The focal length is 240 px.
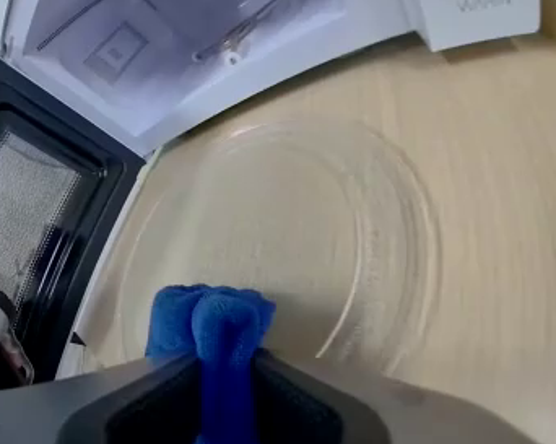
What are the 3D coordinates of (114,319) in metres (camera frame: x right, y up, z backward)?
(-0.163, -0.100, -0.202)

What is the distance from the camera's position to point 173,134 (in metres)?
0.276

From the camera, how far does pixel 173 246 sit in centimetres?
20.4

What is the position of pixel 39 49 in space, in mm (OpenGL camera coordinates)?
(-261, 210, -169)

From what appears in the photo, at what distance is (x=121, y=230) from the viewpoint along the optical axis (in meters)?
0.282

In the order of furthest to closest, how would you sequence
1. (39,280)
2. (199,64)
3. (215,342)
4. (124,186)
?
(199,64)
(124,186)
(39,280)
(215,342)

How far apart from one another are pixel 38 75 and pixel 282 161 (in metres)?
0.298

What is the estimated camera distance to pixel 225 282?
156 millimetres

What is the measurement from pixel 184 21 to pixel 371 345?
0.536 meters

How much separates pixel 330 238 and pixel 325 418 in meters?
0.089

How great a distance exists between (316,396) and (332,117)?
0.173m

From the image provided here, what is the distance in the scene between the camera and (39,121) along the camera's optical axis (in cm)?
18.9

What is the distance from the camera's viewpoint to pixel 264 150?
7.87 inches

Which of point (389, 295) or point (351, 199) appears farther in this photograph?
point (351, 199)

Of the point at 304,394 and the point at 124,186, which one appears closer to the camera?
the point at 304,394

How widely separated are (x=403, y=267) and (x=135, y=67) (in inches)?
17.12

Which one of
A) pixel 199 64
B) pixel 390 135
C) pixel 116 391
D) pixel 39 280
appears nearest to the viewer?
pixel 116 391

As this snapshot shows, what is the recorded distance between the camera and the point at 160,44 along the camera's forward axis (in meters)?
0.353

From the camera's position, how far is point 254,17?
0.279 metres

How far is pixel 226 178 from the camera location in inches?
8.21

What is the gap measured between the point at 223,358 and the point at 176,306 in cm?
3.1

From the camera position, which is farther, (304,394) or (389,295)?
(389,295)

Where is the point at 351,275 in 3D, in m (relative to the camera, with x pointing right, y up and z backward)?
(0.037, -0.026, -0.120)
